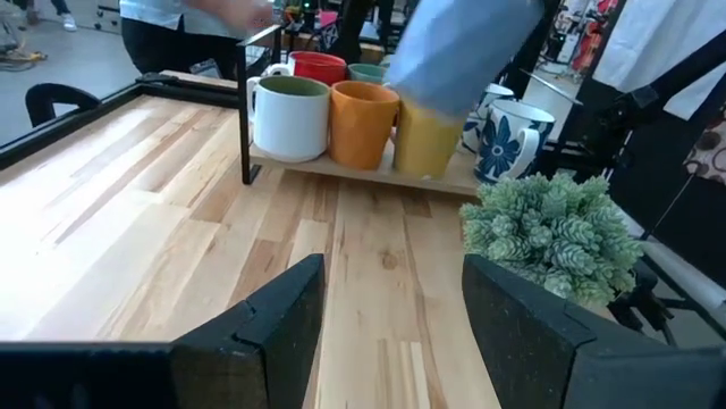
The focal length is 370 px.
Query: From the viewpoint of someone standing in front of the camera but facing away from the lens, on which side, left or right, does the orange mug at (364, 103) sit relative to the blue-grey mug at (517, 128)?
Result: Left.
Query: In image terms, which way, left or right, should the gripper shift to go from the red mug at (315, 66) over to the blue-grey mug at (517, 128)?
Result: Right.
